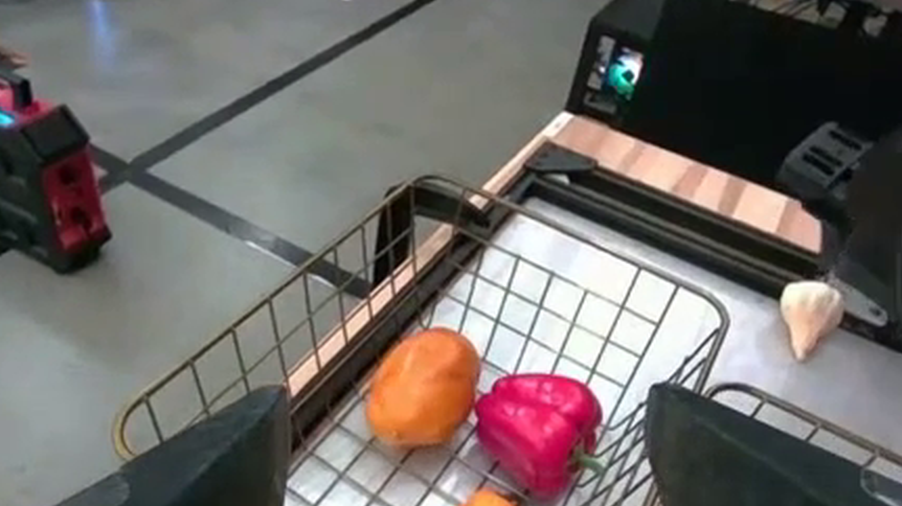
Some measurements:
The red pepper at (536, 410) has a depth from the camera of 40.8 cm.
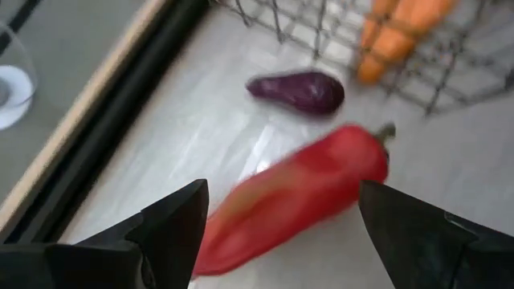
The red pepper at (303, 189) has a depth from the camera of 11.8 cm.
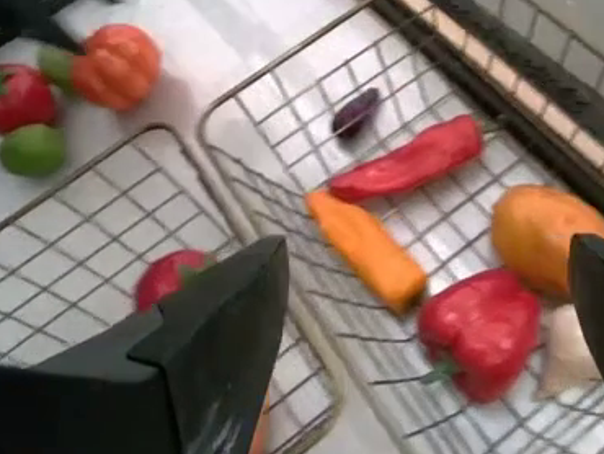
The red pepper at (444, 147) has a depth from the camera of 40.2 cm.
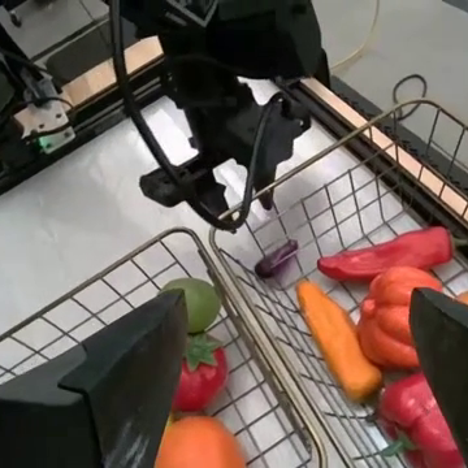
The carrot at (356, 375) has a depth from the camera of 34.9 cm.
